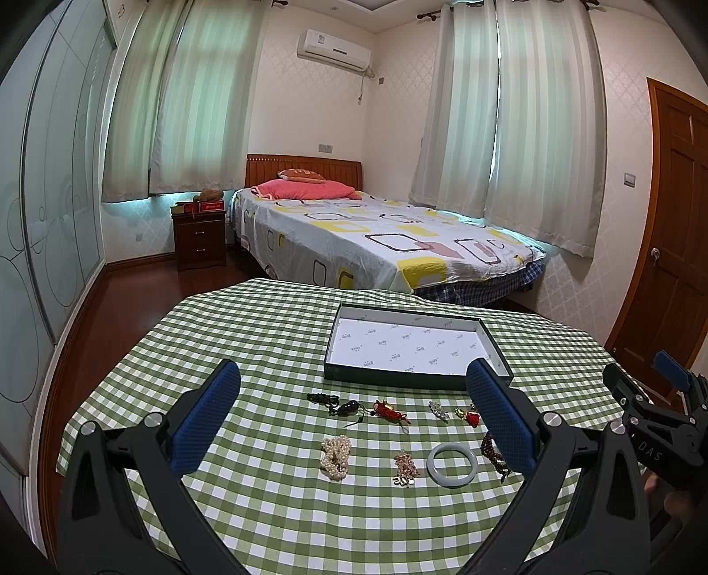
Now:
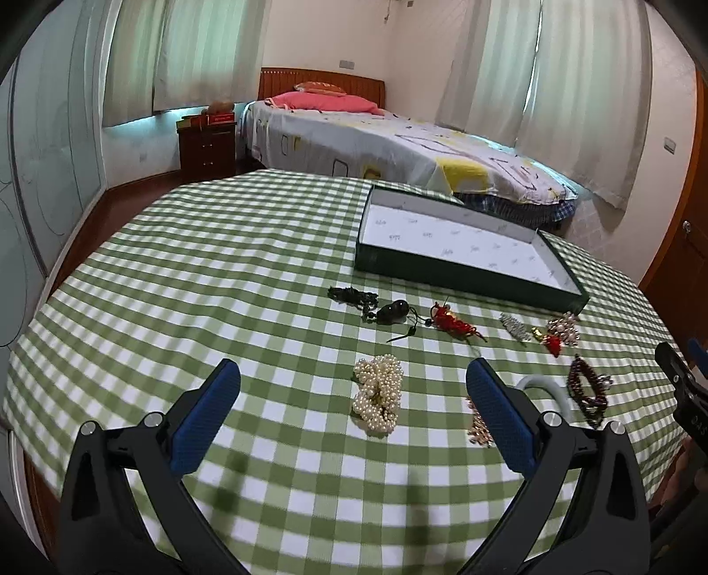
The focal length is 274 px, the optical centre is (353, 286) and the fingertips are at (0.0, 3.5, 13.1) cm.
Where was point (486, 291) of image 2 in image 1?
[421, 386]
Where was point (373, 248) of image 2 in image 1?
[336, 365]
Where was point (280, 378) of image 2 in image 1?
[279, 449]
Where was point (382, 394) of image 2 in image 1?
[337, 457]
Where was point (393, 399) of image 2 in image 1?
[344, 460]
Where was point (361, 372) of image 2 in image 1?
[326, 445]
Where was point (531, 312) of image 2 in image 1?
[459, 395]
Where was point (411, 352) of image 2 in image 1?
[359, 432]
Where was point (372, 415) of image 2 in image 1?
[331, 468]
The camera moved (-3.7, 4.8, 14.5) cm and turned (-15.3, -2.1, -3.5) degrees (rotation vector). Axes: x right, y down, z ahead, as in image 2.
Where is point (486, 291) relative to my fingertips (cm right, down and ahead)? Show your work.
Match in image 1: (421, 386)
Lens distortion: too large to triangulate
Estimated depth ≈ 28.7 cm
Right of the camera ≈ 15.2 cm
Down from the camera ≈ 0.6 cm
Offset = (right, down, depth) − fingertips = (15.2, 0.6, 28.7) − (0.0, 3.5, 13.1) = (15.2, -2.9, 15.6) cm
Between the fingers? no
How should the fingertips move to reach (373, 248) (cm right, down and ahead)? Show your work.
Match in image 1: (336, 365)
Lens distortion: too large to triangulate
Estimated depth ≈ 27.3 cm
Right of the camera = (x − centre x) × depth ÷ focal length = (373 − 353) × 27.3 ÷ 274 = 2.0 cm
Down from the camera = (y − centre y) × depth ÷ focal length = (248 − 286) × 27.3 ÷ 274 = -3.8 cm
Offset = (right, down, depth) − fingertips = (2.0, -3.8, 27.3) − (0.0, 3.5, 13.1) = (2.0, -7.3, 14.2) cm
Between the fingers? no
